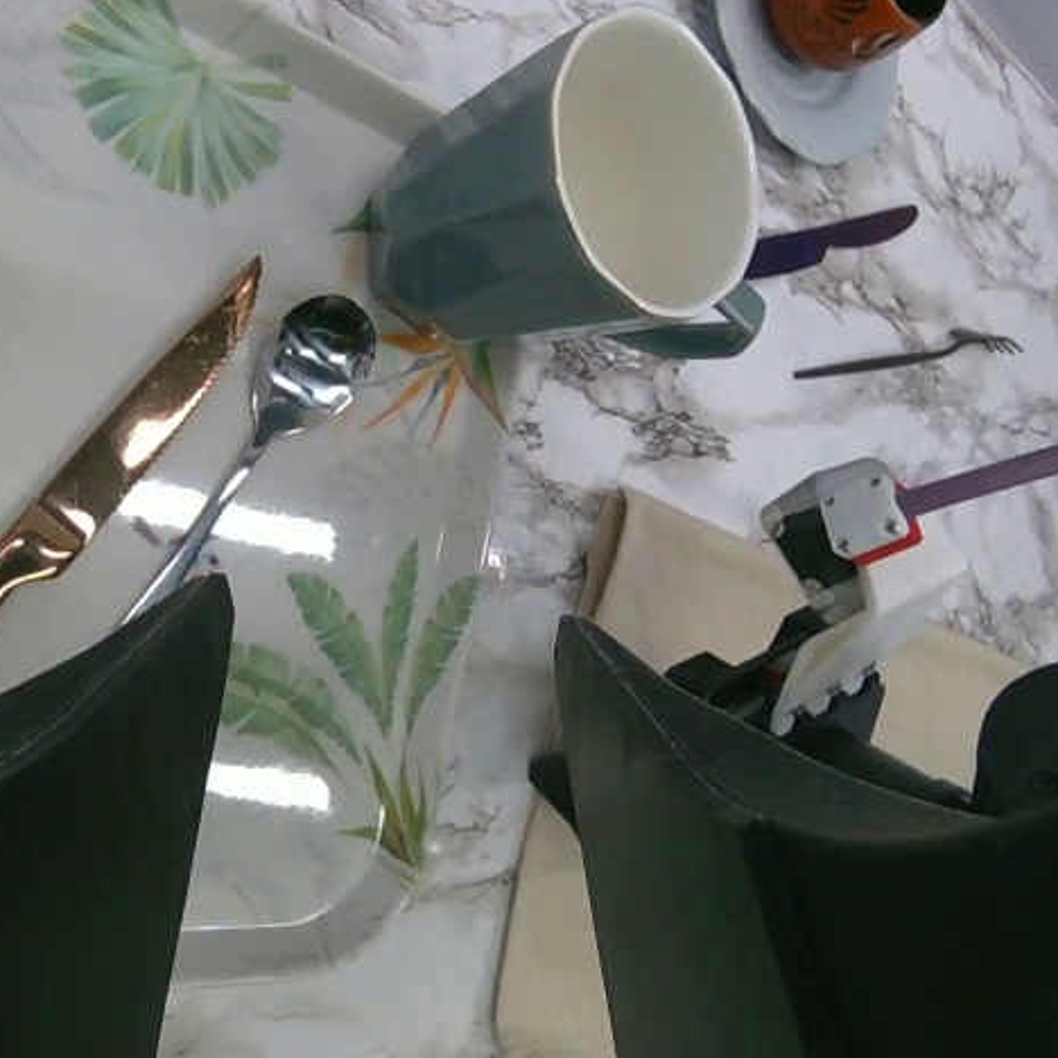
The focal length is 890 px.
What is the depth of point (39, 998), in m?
0.08
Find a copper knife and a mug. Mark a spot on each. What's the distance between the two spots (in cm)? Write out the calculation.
Copper knife: pixel (109, 464), depth ≈ 26.6 cm
Mug: pixel (611, 188), depth ≈ 26.3 cm
Offset across the image ≈ 17.1 cm
Depth offset = 26.6 - 26.3 = 0.3 cm
Distance = sqrt(offset across the image^2 + depth offset^2) = sqrt(17.1^2 + 0.3^2) = 17.1 cm
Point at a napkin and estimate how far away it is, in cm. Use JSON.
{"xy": [681, 588], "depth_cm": 42.0}
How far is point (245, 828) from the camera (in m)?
0.30
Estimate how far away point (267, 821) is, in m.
0.30
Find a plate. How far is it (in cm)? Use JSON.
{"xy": [828, 114], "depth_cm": 44.9}
